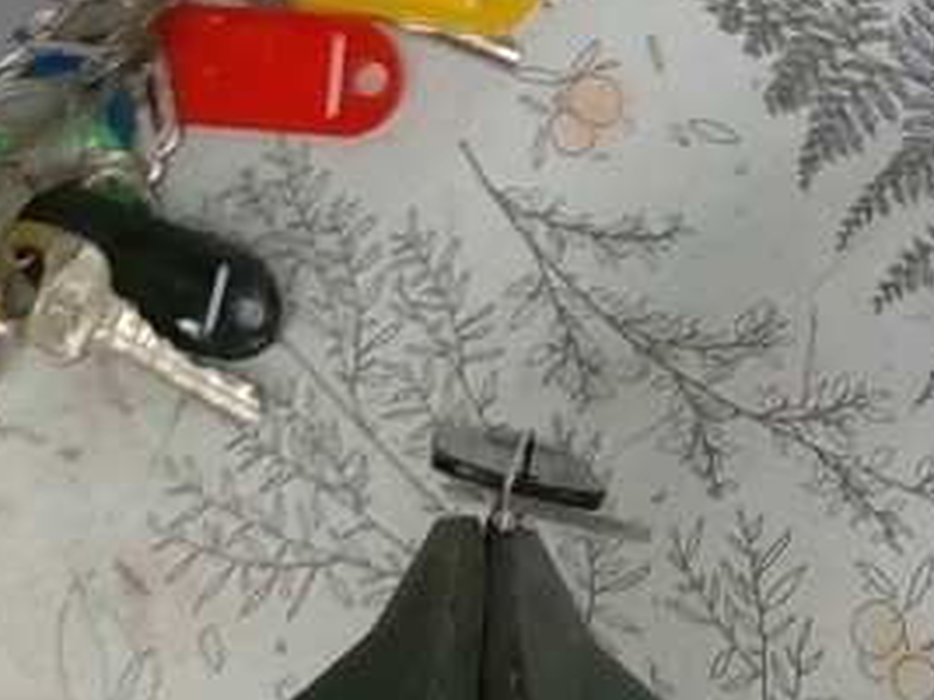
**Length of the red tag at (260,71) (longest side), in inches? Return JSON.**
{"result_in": 1.6}

